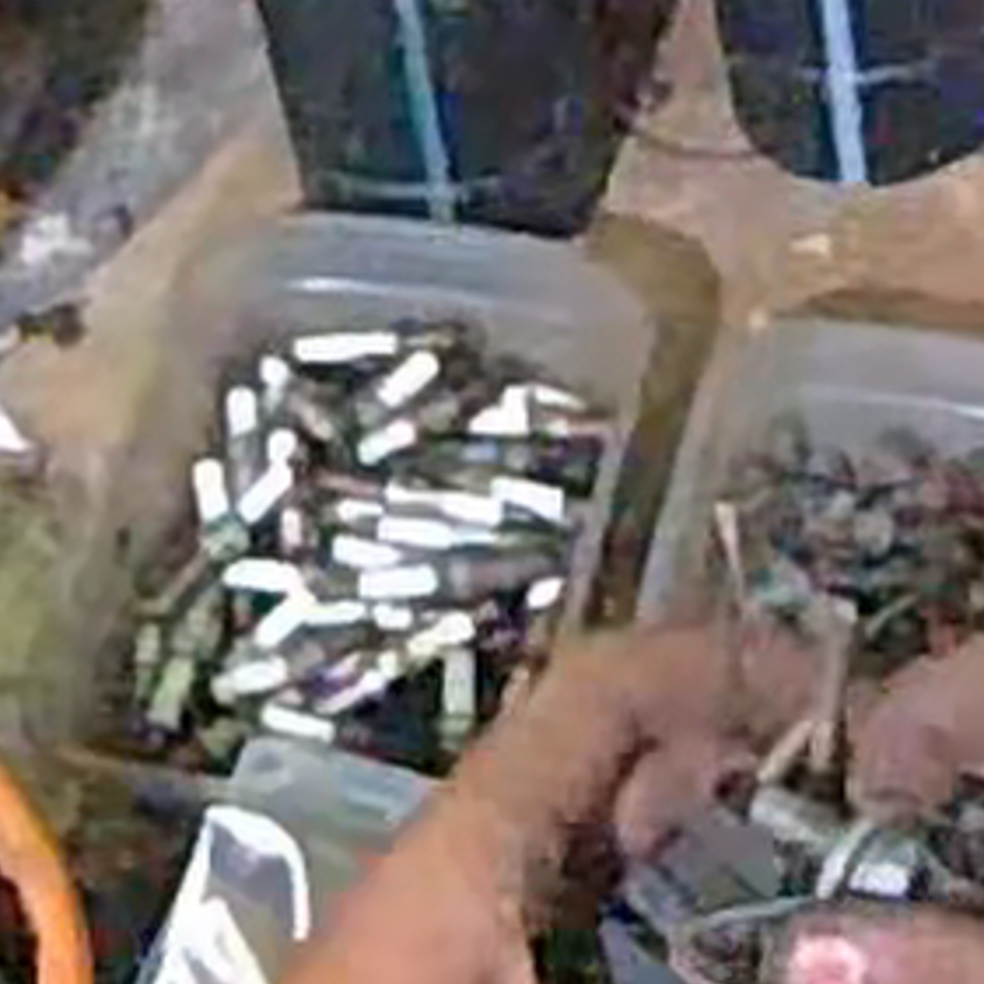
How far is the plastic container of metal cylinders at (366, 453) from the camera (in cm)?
99.3
